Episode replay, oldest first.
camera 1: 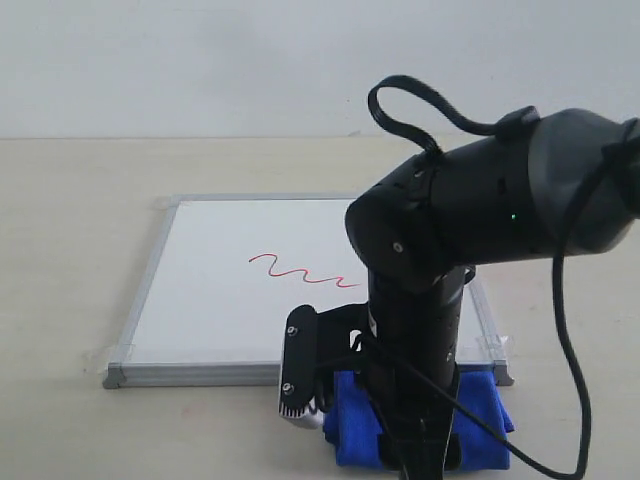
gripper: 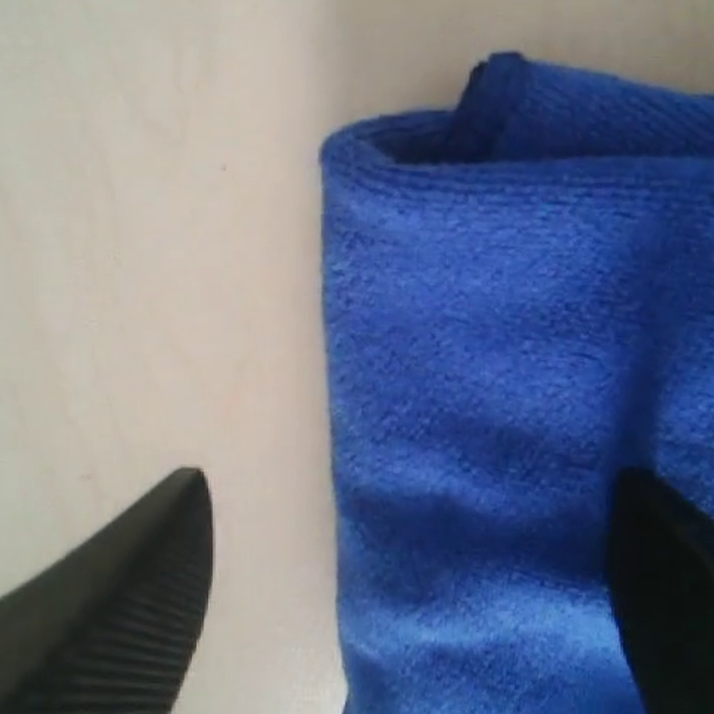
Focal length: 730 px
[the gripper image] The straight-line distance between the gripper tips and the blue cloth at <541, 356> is 3.4 cm.
